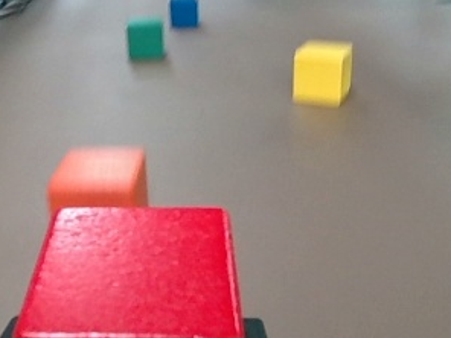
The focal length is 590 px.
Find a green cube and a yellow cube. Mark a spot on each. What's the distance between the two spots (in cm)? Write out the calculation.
Green cube: pixel (145, 31), depth ~ 79.2 cm
Yellow cube: pixel (322, 64), depth ~ 58.2 cm
Offset in the image plane ~ 19.5 cm
Depth offset = 79.2 - 58.2 = 21.0 cm
Straight-line distance = sqrt(offset in the image plane**2 + depth offset**2) = sqrt(19.5**2 + 21.0**2) = 28.7 cm
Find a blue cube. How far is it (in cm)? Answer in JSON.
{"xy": [183, 3], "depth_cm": 100.4}
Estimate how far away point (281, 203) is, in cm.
39.6
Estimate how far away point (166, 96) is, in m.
0.640
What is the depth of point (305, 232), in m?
0.360
